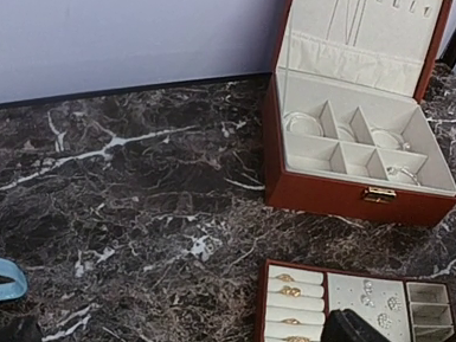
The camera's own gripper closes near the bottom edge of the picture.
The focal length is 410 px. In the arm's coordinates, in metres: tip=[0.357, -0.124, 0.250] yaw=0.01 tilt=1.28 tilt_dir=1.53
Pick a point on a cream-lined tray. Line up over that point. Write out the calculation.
Cream-lined tray: pixel (408, 310)
Where the gripper would land: below the image
Gap right in the image ≈ 0.251 m
Gap up in the image ≈ 0.087 m
Image right, in the arm's axes = (cos(yaw), sin(yaw)) = (cos(0.01), sin(0.01)) = (1.000, 0.010)
Image up, in the arm's axes = (-sin(yaw), cos(yaw)) = (-0.010, 1.000)
Move = gap right · image right + gap up · image up = 0.251 · (1.000, 0.010) + 0.087 · (-0.010, 1.000) = (0.250, 0.090) m
Goal = tip + move = (0.357, -0.124) + (0.250, 0.090) = (0.607, -0.034) m
Length of the move = √(0.250² + 0.090²) = 0.266 m
Lined up to begin with (within 0.02 m)? 0.266 ≥ 0.02, so no
